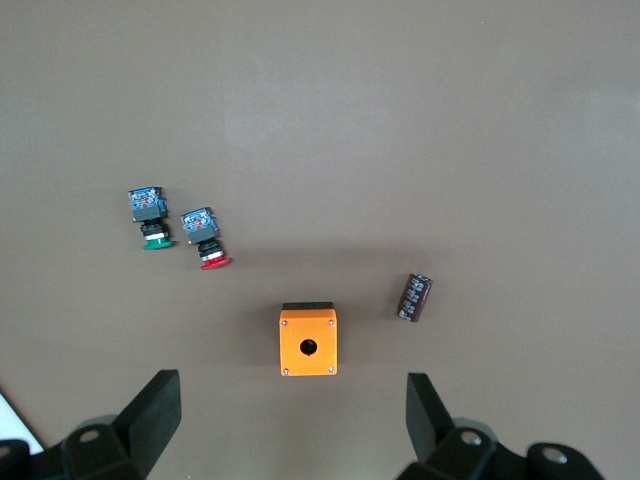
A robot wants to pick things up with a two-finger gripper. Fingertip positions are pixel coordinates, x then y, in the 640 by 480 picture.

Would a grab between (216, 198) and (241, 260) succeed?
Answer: No

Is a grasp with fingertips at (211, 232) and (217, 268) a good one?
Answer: No

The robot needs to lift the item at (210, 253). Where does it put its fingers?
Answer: [[188, 243], [227, 230]]

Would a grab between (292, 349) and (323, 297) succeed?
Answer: No

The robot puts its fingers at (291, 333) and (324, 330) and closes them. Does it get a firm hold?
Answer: No

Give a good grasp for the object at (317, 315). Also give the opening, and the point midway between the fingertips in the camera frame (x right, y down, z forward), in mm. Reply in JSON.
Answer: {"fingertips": [[274, 338], [341, 336]], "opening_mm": 90, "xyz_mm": [-19, 128, 518]}

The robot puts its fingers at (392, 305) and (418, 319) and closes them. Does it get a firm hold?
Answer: Yes

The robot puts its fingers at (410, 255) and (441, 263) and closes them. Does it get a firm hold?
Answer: No

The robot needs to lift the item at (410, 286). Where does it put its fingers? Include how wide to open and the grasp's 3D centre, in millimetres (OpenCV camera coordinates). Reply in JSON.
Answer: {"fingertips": [[407, 322], [431, 272]], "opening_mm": 80, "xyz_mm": [136, 79, 543]}

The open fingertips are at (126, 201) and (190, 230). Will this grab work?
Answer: No

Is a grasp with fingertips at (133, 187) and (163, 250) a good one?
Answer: Yes

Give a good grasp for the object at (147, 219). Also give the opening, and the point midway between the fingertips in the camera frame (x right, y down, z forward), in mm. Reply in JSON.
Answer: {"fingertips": [[144, 183], [172, 247]], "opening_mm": 89, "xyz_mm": [-215, -34, 507]}

